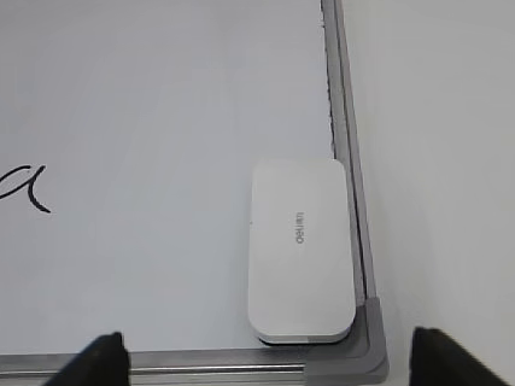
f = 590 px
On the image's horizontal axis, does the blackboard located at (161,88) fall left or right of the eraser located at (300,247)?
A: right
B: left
B

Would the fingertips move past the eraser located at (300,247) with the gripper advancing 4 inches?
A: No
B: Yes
A

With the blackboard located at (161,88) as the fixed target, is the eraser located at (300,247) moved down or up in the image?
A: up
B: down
A

